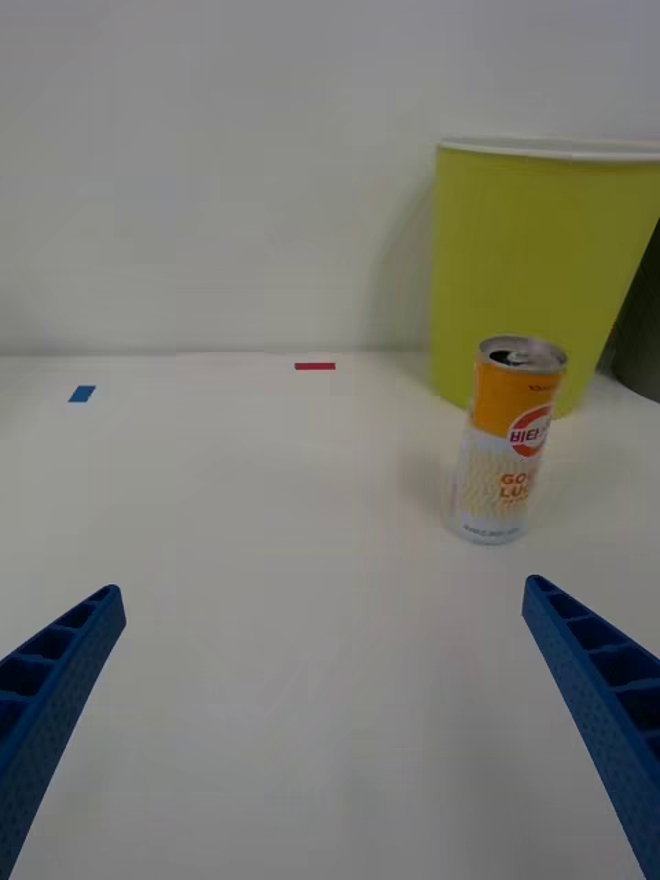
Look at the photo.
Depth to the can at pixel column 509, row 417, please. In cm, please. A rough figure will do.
32 cm.
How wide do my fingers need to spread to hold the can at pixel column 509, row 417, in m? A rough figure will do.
roughly 0.05 m
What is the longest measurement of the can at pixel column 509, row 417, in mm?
around 138 mm
